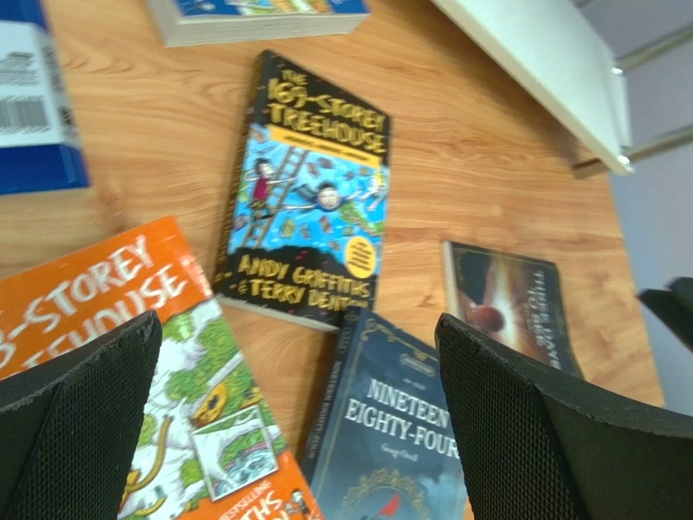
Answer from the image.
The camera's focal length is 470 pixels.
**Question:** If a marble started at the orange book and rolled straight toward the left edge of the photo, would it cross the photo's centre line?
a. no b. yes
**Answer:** a

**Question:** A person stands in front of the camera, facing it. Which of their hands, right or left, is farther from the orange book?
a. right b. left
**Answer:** b

